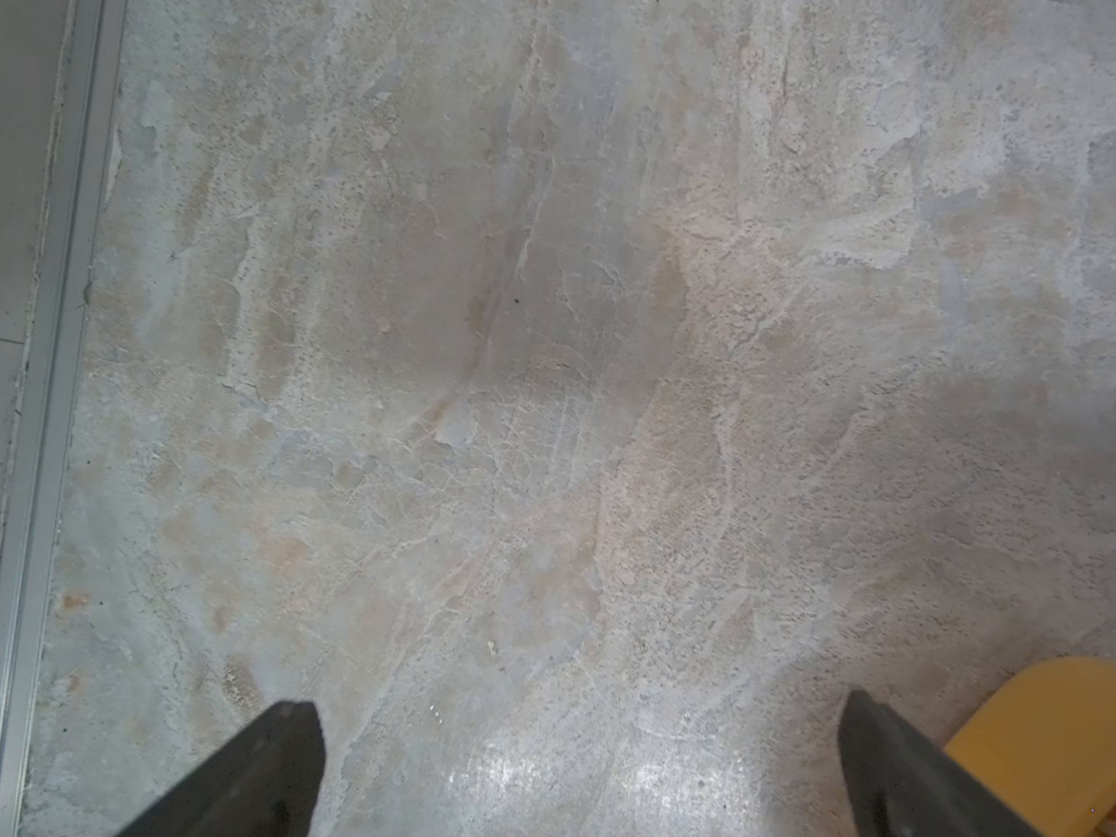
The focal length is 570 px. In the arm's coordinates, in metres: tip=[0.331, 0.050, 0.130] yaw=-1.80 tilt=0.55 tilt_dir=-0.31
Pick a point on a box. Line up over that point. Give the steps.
Box: at (1066, 708)
Going straight down, the gripper lands at: (572, 566)
Offset right in the picture ≈ 0.154 m
Offset up in the picture ≈ -0.036 m
Picture right, in the arm's axes = (cos(yaw), sin(yaw)) = (cos(-1.80), sin(-1.80)) = (-0.227, -0.974)
Picture up, in the arm's axes = (-sin(yaw), cos(yaw)) = (0.974, -0.227)
Move = offset right × picture right + offset up × picture up = 0.154 × (-0.227, -0.974) + (-0.036) × (0.974, -0.227) = (-0.070, -0.142) m
New position = tip + move = (0.331, 0.050) + (-0.070, -0.142) = (0.261, -0.092) m
Distance to move = √((-0.070)² + (-0.142)²) = 0.158 m
Lined up to begin with (within 0.02 m)? 0.158 ≥ 0.02, so no
